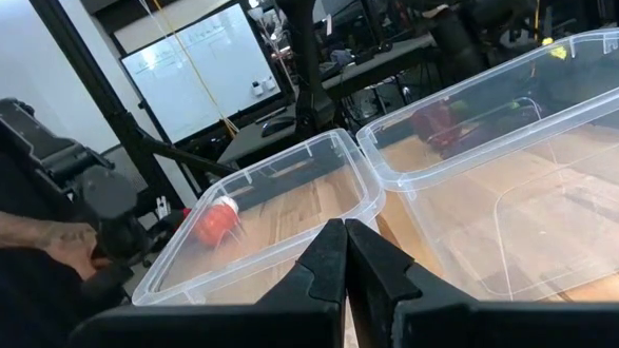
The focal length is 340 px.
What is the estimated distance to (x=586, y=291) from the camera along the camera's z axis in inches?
10.01

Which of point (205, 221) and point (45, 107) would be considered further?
point (45, 107)

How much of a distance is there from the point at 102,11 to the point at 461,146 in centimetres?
356.1

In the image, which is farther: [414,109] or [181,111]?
[181,111]

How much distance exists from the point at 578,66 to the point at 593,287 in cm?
22.1

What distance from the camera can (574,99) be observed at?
350 millimetres

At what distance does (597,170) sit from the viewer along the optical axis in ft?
0.705

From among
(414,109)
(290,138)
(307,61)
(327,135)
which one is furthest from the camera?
(290,138)

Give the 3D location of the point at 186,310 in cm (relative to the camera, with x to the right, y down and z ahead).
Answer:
(-1.3, 1.5, 3.7)

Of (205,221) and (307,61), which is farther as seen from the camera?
(307,61)

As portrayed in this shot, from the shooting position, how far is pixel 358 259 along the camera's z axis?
83mm

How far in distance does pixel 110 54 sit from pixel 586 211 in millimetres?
3652

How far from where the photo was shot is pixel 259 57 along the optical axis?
10.381 ft

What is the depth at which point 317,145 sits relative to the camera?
43.0 centimetres

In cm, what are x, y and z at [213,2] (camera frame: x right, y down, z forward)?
(-84.1, -150.4, 302.6)

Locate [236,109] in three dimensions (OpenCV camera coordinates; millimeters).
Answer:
(-696, -622, 3320)

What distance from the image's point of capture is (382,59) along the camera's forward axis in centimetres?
107.6

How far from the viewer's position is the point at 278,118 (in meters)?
1.294

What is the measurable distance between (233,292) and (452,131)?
28.5 cm

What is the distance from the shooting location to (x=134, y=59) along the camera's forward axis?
10.183ft

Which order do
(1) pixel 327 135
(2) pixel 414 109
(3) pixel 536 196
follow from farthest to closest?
(1) pixel 327 135, (2) pixel 414 109, (3) pixel 536 196

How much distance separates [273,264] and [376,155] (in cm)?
12.9

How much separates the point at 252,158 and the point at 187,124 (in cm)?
250.5
